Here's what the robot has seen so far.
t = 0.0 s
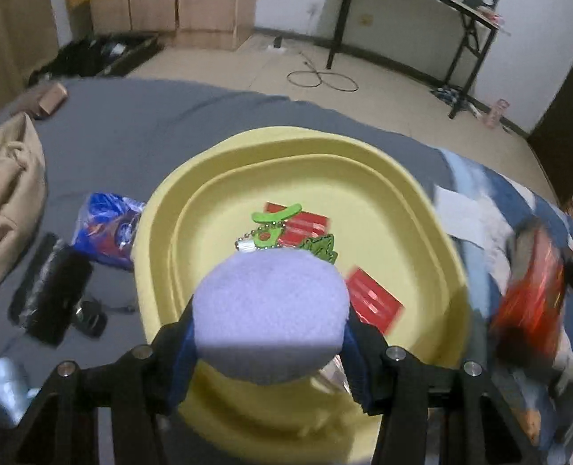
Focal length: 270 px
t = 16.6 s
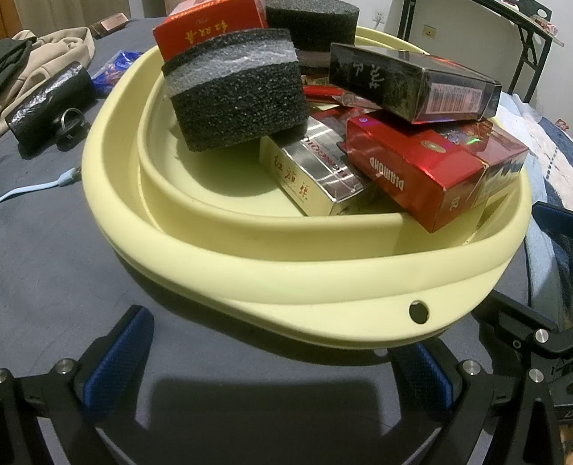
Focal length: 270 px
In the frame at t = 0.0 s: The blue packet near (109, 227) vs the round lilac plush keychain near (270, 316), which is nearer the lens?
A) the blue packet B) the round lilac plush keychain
B

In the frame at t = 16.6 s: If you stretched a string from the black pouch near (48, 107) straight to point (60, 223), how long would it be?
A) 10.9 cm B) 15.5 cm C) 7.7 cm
A

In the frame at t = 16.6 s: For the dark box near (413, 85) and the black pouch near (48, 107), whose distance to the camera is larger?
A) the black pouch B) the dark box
A

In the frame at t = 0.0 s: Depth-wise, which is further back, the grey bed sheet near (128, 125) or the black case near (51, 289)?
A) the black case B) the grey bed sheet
B

